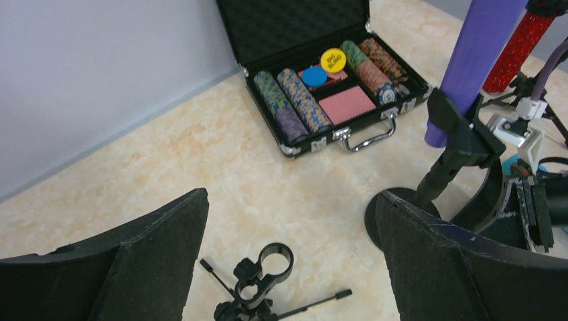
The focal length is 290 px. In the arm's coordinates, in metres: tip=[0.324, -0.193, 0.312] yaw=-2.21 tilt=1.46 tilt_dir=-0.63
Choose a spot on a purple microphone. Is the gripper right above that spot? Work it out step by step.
Purple microphone: at (493, 15)
Going straight down, the gripper lands at: (308, 295)
Error right in the image ~ 0.149 m
Error up in the image ~ 0.136 m
Image right, in the arm's axes = (cos(yaw), sin(yaw)) = (cos(-2.21), sin(-2.21)) = (-0.597, -0.803)
Image up, in the arm's axes = (-sin(yaw), cos(yaw)) = (0.803, -0.597)
Move = error right * image right + error up * image up = 0.149 * (-0.597, -0.803) + 0.136 * (0.803, -0.597) = (0.020, -0.201) m
Target = tip + move = (0.324, -0.193) + (0.020, -0.201) = (0.344, -0.394) m
Distance to move = sqrt(0.020**2 + (-0.201)**2) = 0.202 m
Lined up (within 0.02 m)? 0.202 >= 0.02, so no
